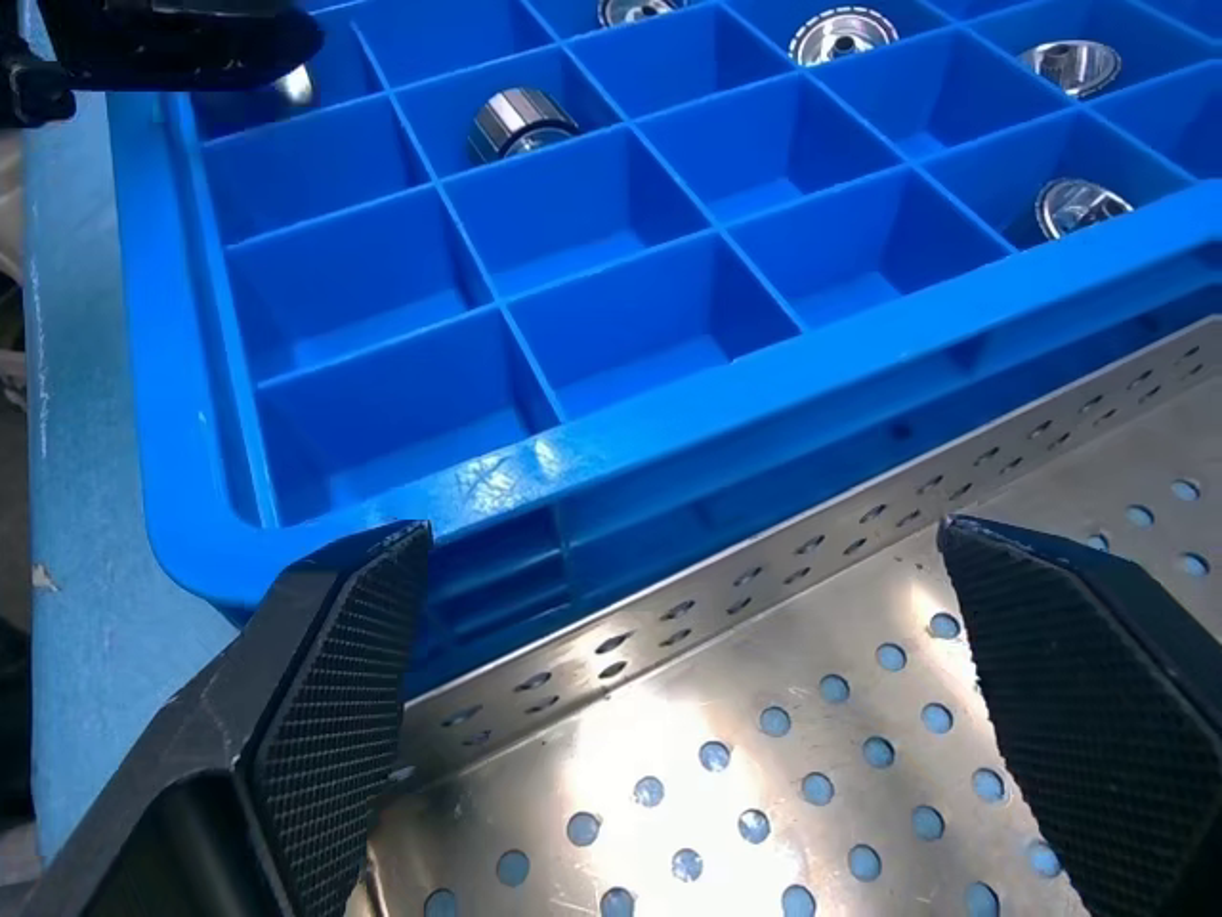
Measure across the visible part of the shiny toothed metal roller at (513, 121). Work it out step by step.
True span: about 2.8 cm
Opposite edges: (470, 134), (560, 108)
Apparent span = sqrt((560 - 470)^2 + (134 - 108)^2) = 94 px
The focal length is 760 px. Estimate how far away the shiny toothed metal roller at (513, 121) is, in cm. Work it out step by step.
Distance = focal length * true span / apparent span = 760 * 2.8 / 94 = 22.6 cm
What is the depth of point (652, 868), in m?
0.154
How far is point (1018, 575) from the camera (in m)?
0.085
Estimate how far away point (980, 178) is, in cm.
21.3
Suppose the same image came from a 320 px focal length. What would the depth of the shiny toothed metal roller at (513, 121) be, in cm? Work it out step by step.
Distance = focal length * true span / apparent span = 320 * 2.8 / 94 = 9.5 cm
